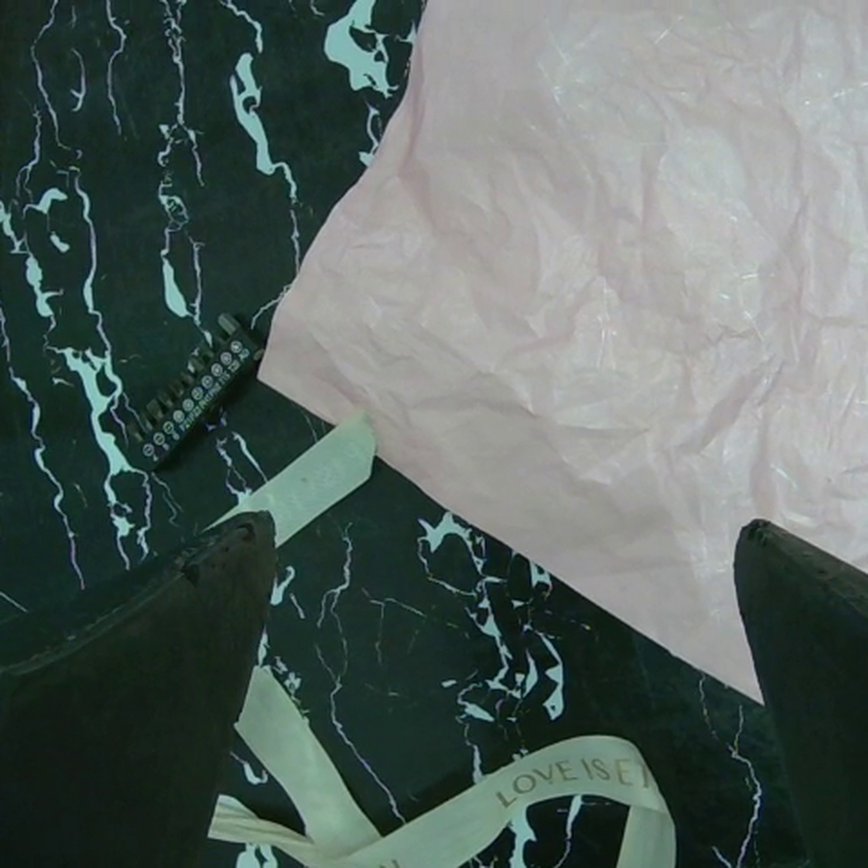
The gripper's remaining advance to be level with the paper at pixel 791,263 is 14.9 cm.
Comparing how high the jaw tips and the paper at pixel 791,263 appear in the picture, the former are lower.
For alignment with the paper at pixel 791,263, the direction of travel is right.
